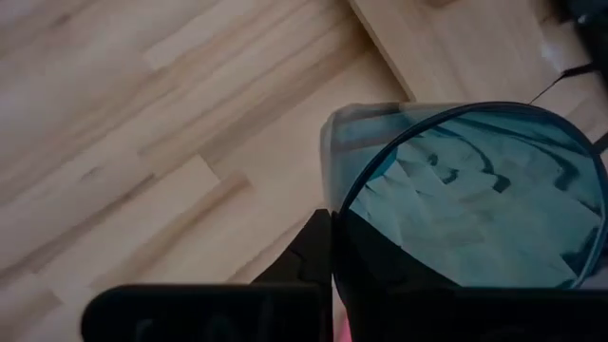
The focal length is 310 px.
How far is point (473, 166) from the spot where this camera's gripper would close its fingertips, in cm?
8.2

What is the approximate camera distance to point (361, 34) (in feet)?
1.267

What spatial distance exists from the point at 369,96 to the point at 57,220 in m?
0.378

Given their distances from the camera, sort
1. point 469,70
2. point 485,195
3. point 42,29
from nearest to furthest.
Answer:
1. point 485,195
2. point 42,29
3. point 469,70

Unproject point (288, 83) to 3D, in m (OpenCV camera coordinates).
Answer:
(-0.021, -0.109, 0.367)

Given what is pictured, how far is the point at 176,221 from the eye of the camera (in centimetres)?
34.5

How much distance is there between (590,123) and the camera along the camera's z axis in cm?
48.5

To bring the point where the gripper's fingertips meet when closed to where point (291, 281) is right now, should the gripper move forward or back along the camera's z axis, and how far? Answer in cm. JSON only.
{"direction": "back", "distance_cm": 5.0}

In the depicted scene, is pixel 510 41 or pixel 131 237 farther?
pixel 510 41

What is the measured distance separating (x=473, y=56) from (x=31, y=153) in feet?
1.654

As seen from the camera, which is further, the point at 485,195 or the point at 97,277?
the point at 97,277

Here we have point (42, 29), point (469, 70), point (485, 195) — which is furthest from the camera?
point (469, 70)

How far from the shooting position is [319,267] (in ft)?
0.216

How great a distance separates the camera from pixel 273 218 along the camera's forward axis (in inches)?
14.62

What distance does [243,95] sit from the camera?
35.6 centimetres

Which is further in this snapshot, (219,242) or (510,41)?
(510,41)

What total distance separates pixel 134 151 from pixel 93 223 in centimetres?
8.8

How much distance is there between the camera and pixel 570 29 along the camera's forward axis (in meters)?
0.450

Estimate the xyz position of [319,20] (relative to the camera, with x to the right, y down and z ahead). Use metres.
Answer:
(0.016, -0.187, 0.373)

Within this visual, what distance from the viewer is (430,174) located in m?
0.150

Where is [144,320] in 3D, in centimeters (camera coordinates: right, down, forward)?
(-1.9, 1.7, 3.5)

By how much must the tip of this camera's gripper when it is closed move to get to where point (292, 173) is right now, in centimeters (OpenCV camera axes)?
(-2.7, -2.0, 26.5)

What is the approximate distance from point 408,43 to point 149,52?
28.9cm

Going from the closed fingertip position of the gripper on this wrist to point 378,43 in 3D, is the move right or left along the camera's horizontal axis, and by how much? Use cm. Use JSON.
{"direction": "right", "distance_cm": 7.3}

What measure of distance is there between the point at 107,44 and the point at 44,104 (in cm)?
8.8

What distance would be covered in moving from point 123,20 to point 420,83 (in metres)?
0.334

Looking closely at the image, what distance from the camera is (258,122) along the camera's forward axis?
1.186 ft
